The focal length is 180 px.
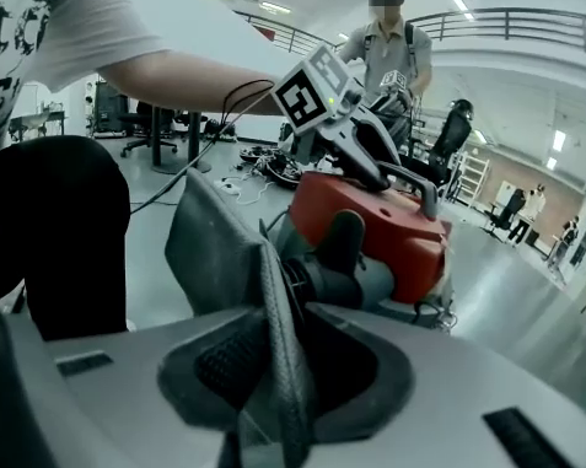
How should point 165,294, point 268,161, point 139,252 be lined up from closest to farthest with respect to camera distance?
1. point 165,294
2. point 139,252
3. point 268,161

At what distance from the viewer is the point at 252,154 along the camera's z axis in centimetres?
203.7

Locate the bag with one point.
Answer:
[215, 249]

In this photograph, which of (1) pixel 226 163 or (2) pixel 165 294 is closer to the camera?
(2) pixel 165 294

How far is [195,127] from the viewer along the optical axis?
3.950ft

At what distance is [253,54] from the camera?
2774 millimetres

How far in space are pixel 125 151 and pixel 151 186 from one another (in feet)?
4.218

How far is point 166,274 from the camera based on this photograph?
57.8 cm

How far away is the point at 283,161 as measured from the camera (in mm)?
1600

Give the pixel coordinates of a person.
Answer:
(383, 25)

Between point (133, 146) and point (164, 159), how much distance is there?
0.447 meters

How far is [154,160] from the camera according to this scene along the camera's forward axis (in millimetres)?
1340

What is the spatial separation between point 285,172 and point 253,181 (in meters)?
0.296

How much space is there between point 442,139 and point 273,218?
174.2cm

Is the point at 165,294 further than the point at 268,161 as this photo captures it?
No

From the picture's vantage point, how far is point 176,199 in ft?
3.225

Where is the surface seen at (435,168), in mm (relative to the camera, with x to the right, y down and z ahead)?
(1384, -591, 1469)

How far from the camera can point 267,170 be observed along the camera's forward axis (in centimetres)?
172.2

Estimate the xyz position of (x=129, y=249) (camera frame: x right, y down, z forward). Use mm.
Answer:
(-660, 82, 603)
